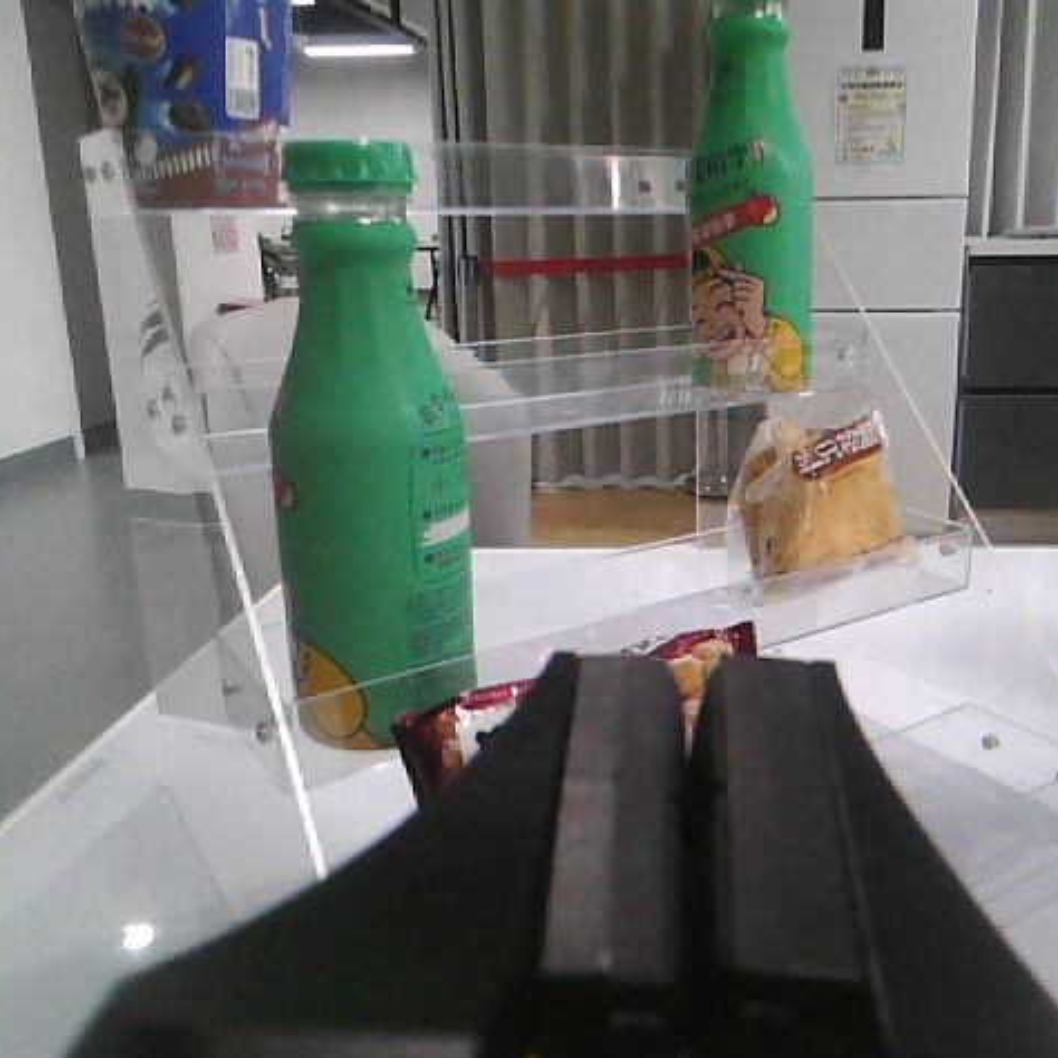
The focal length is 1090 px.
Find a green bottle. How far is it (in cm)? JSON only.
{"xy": [367, 425], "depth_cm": 35.9}
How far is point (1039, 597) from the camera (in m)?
0.83
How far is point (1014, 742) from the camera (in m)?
0.60
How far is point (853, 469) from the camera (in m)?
0.51
